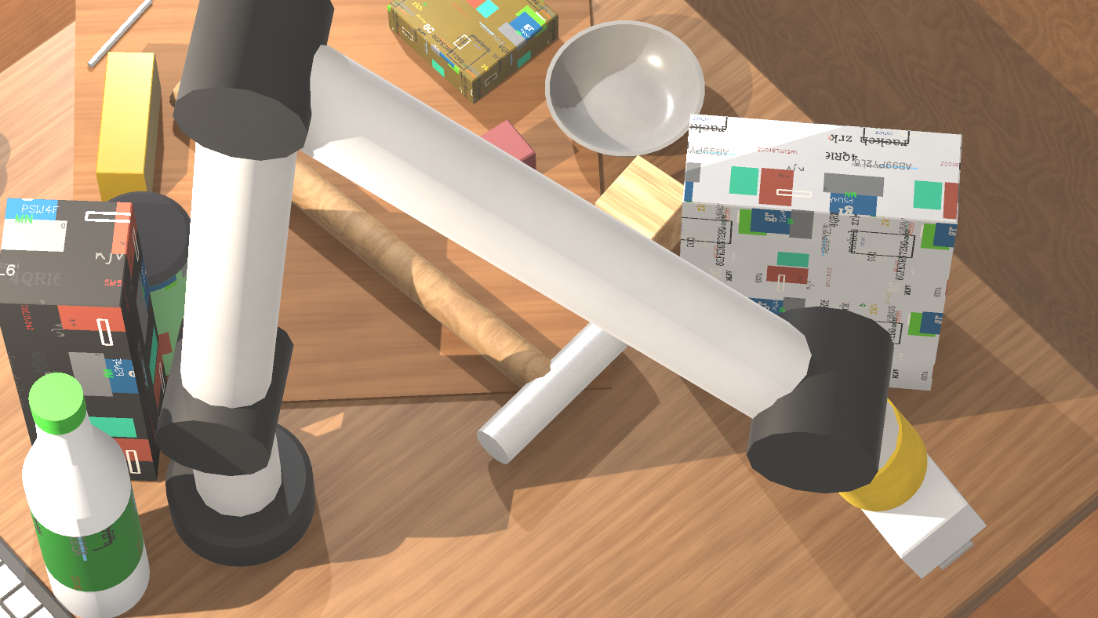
Input: Compute the depth of the hammer at (463, 318) in camera coordinates.
Output: From the lens, the hammer at (463, 318) is about 2.48 m away.
Input: I want to know how far the block at (129, 124) is from the camera.
Output: From where the picture was taken, the block at (129, 124) is about 2.53 m away.
Input: In this photo, does pixel (154, 256) lie less than 3 m from the point the shot was taken from?
Output: yes
Input: What's the range from the camera to pixel (112, 459)?
Output: Along the camera's viewing axis, pixel (112, 459) is 2.29 m out.
Input: distance camera the bowl at (624, 88)
Output: As far as I can tell, the bowl at (624, 88) is 2.59 m from the camera.
Input: I need to know if pixel (461, 114) is closer than 1.4 m to the camera.
Output: no
Input: From where the camera stands, is pixel (864, 473) or pixel (143, 572) closer?
Output: Of pixel (864, 473) and pixel (143, 572), nearest the camera position is pixel (864, 473).
